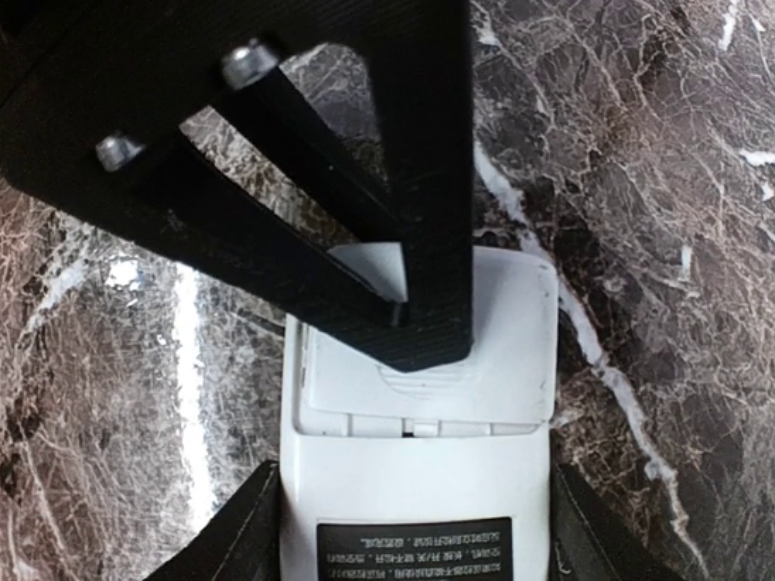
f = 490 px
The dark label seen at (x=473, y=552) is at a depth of eight centimetres.
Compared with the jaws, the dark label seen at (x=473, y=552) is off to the right.
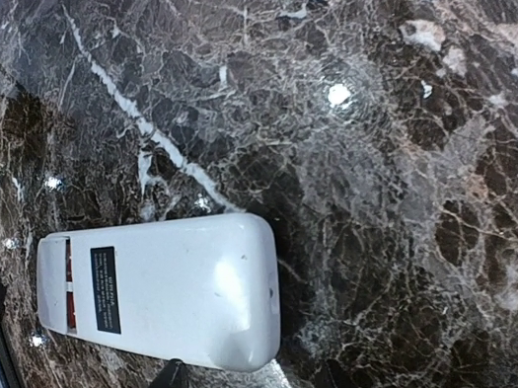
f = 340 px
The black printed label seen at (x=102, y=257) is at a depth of thirteen centimetres.
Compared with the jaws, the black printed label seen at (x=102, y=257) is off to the left.
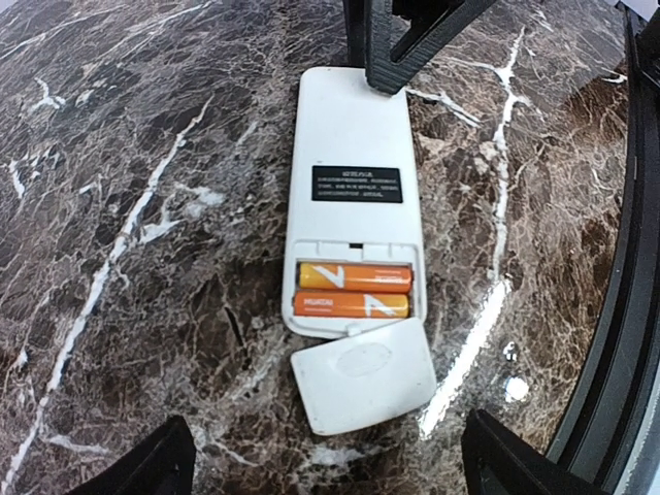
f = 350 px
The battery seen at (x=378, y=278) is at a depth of thirteen centimetres.
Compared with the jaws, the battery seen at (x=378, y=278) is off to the right.
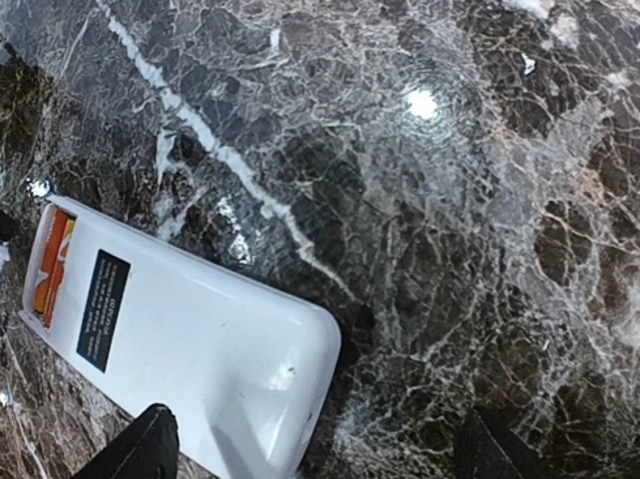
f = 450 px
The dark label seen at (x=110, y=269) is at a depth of thirteen centimetres.
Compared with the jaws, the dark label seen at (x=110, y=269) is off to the left.
